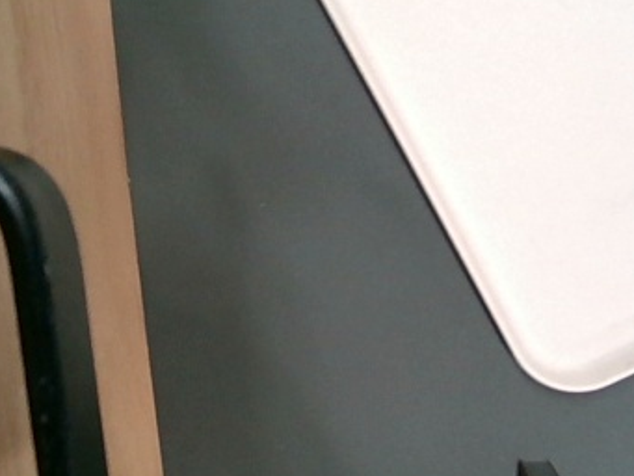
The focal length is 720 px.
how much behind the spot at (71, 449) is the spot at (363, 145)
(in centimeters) 26.3
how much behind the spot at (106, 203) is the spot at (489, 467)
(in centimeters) 16.2
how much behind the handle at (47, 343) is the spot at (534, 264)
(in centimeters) 25.4
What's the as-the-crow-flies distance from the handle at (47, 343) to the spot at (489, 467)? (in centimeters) 32.9
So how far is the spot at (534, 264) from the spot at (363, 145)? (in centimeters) 11.0
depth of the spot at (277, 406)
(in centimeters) 41.5
